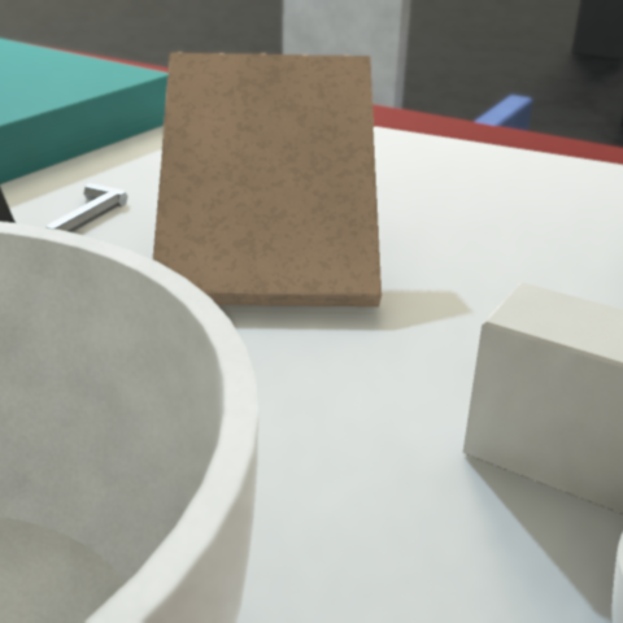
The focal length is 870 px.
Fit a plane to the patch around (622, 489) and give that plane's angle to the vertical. 0 deg
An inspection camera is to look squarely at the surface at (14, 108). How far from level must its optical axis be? 90 deg
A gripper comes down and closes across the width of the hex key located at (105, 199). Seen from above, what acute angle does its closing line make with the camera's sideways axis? 24 deg
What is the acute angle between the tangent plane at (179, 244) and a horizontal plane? 34 deg
